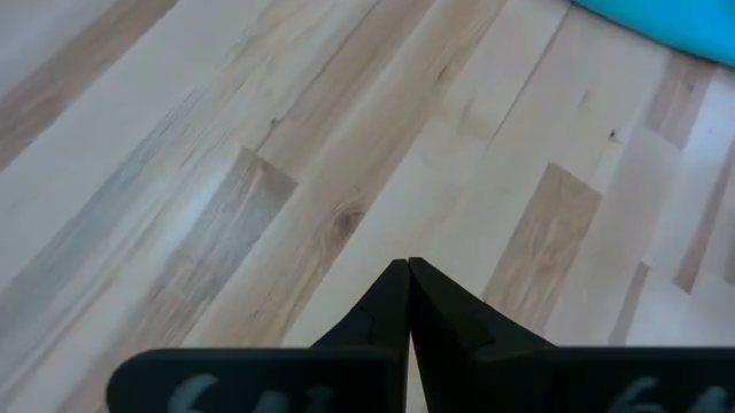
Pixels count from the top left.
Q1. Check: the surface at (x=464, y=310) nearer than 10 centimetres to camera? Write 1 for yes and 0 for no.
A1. 1

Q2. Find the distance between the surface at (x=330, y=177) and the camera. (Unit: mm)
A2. 229

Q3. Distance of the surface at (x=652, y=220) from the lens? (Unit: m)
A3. 0.267

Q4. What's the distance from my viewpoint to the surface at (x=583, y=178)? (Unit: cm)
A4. 26.3

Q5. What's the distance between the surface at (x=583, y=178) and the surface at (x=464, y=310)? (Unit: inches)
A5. 9.4

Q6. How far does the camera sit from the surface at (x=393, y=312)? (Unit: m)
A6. 0.071

